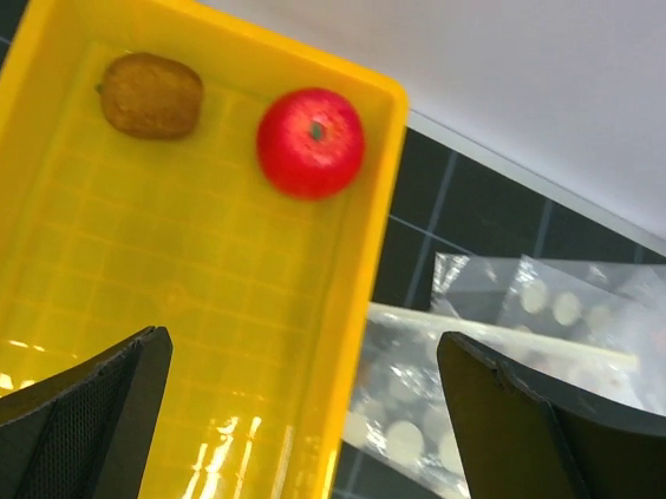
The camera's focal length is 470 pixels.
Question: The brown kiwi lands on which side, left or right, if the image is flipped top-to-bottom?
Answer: left

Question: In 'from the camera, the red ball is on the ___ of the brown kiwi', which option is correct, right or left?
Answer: right

